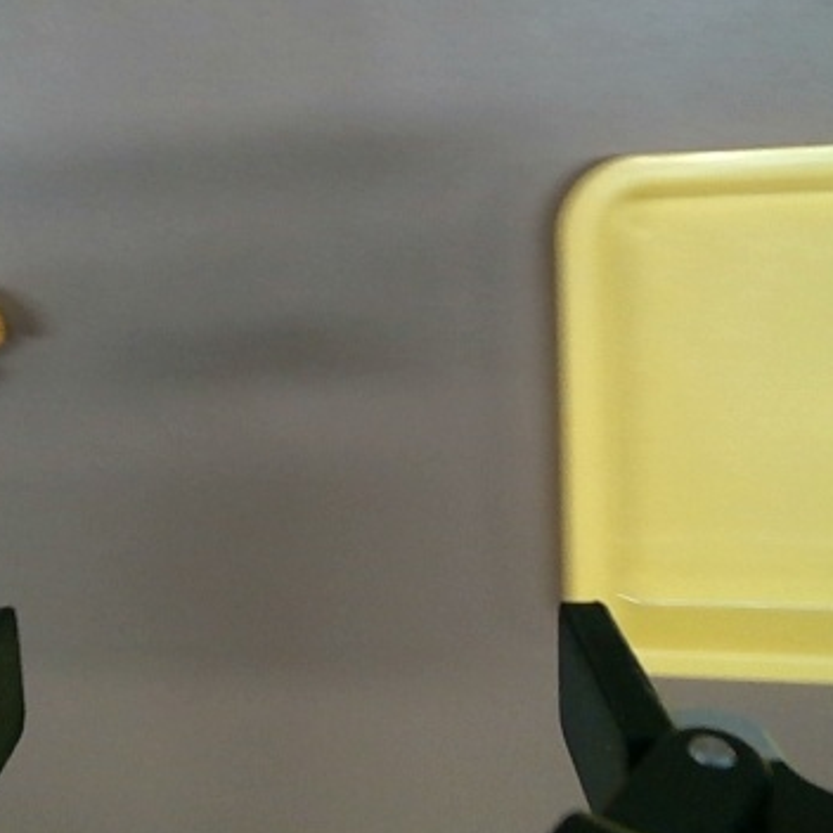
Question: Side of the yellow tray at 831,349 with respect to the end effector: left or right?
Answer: right

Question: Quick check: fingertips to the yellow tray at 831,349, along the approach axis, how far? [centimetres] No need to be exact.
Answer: about 27 centimetres

